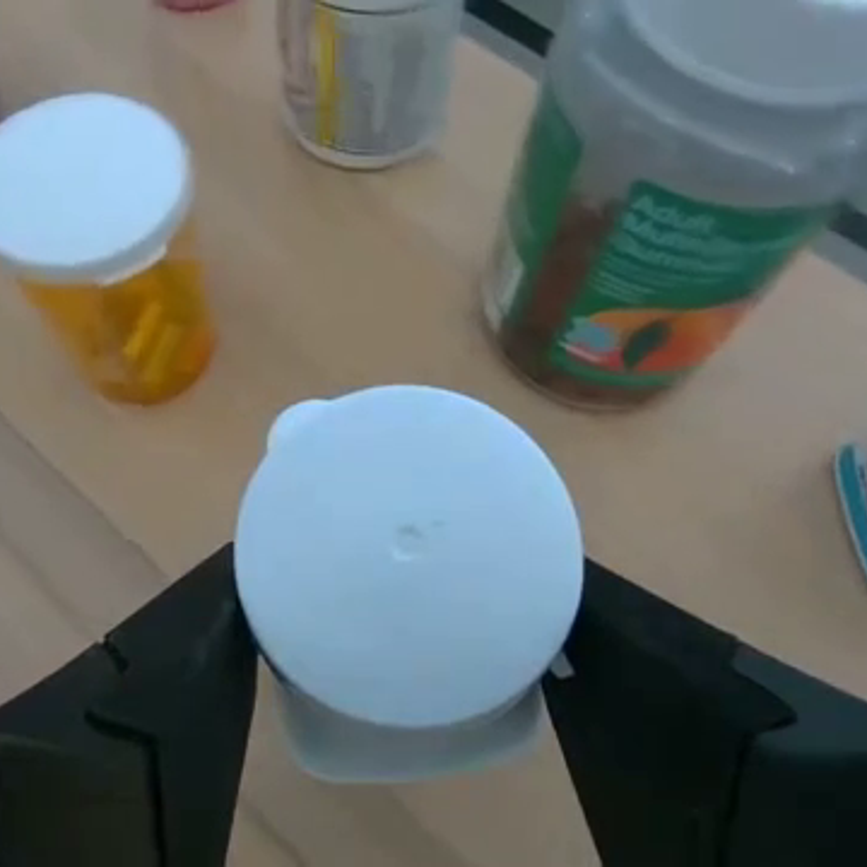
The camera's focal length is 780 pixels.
<question>How much length does the orange bottle have? I need it in inches. A rough figure will do.</question>
<answer>3 inches.</answer>
<question>Tell me how far into the scene the orange bottle sits, measured from the camera. I need it in inches. A rough figure will do.</question>
<answer>6 inches.</answer>
